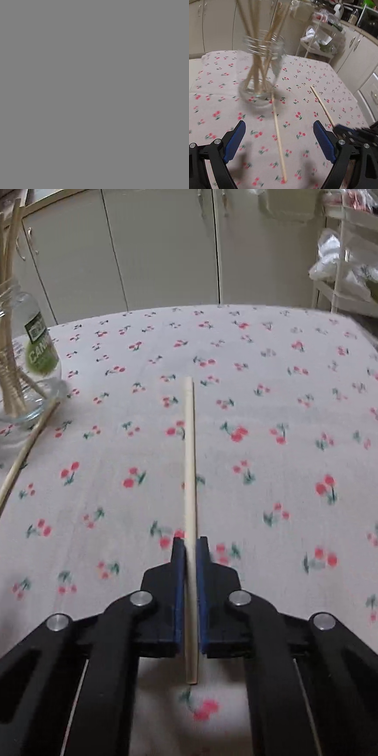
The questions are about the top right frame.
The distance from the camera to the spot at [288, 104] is 21 cm.
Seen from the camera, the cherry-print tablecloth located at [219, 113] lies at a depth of 15 cm.
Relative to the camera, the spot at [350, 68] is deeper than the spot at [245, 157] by 66 cm.
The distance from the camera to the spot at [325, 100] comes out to 25 cm.
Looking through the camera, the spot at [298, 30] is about 84 cm away.
